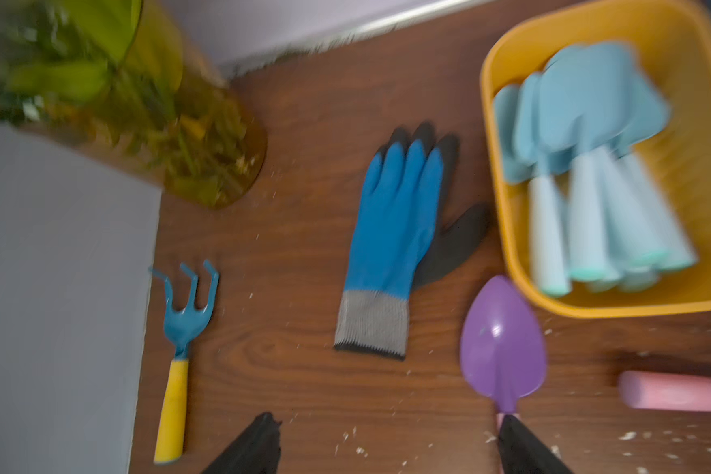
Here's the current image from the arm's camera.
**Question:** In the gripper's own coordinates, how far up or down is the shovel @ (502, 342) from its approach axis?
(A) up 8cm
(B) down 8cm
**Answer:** (B)

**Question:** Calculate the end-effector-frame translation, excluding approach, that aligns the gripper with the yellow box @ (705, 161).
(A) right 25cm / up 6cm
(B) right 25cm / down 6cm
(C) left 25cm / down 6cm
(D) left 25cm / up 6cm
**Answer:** (A)

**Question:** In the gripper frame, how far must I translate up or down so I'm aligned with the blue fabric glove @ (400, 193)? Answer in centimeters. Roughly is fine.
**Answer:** Up 2cm

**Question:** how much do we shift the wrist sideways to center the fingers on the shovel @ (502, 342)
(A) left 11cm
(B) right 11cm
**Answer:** (B)

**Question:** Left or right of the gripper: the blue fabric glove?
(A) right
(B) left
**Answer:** (A)

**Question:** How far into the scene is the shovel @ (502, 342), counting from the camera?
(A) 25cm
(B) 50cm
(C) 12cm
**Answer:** (A)

